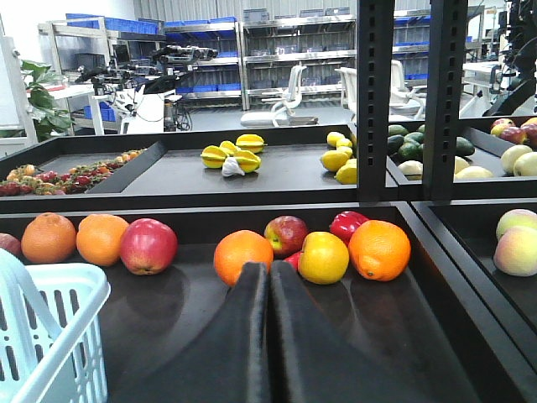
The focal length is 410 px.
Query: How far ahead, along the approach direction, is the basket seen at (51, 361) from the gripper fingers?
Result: Approximately 0.144 metres.
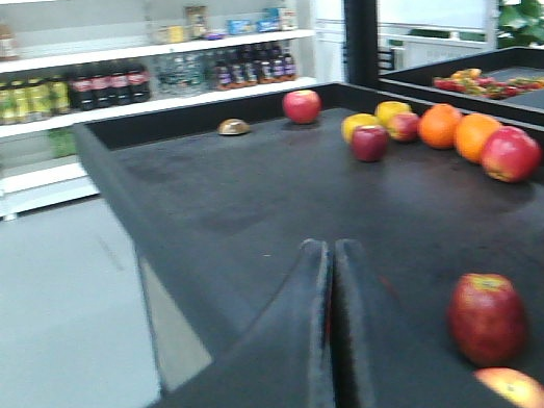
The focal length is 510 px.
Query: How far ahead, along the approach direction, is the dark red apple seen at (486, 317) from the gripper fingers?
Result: Approximately 0.279 metres.
